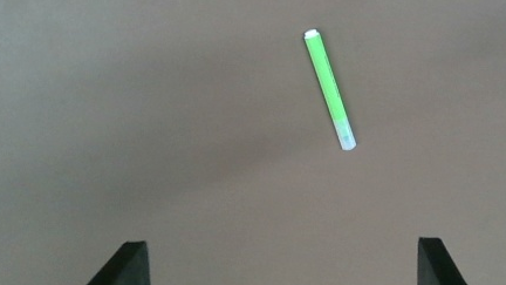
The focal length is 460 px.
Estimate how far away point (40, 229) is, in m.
0.498
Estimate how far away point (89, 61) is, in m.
0.458
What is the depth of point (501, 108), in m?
0.490
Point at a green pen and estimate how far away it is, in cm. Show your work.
Position in the image: (314, 43)
Opposite edges: (309, 29), (349, 150)
Span in the image = sqrt((349 - 309)^2 + (150 - 29)^2) = 127 px
Real span: about 13.6 cm
Depth = focal length * real span / span in the image = 460 * 13.6 / 127 = 49.3 cm
